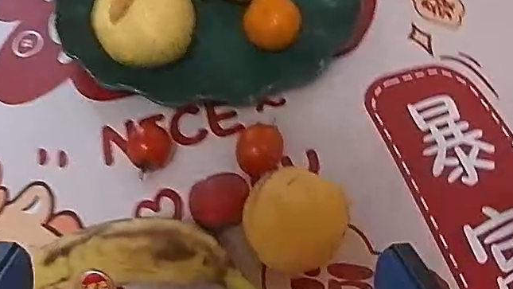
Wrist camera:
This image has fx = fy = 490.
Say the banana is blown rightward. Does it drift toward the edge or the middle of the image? the middle
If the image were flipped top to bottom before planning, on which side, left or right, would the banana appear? left
